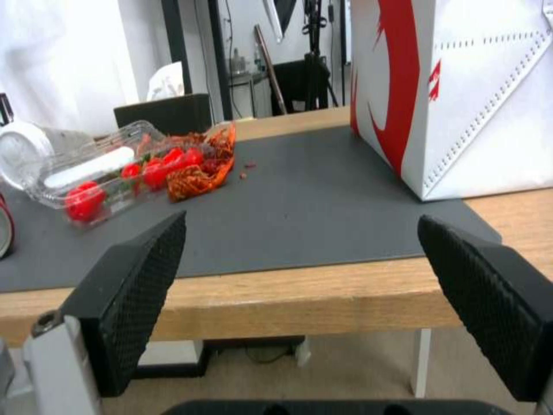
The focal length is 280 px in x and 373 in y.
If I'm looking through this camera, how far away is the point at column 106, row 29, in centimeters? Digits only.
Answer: 77.4
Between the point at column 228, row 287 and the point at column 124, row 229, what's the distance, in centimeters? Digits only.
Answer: 17.3
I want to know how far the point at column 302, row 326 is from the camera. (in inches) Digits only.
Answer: 6.9
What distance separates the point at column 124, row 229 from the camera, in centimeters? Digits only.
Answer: 30.0
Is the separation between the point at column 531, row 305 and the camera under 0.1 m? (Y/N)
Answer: Y
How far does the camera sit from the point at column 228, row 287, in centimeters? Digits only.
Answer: 19.2
